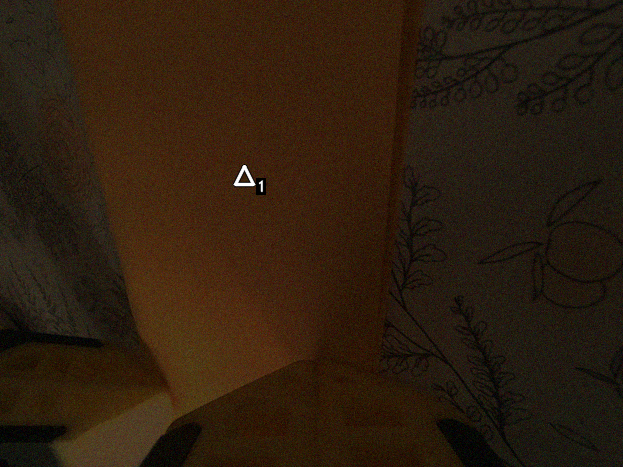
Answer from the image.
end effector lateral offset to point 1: 1.7 centimeters left.
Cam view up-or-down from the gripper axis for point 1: Up.
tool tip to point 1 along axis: 1.5 centimeters.
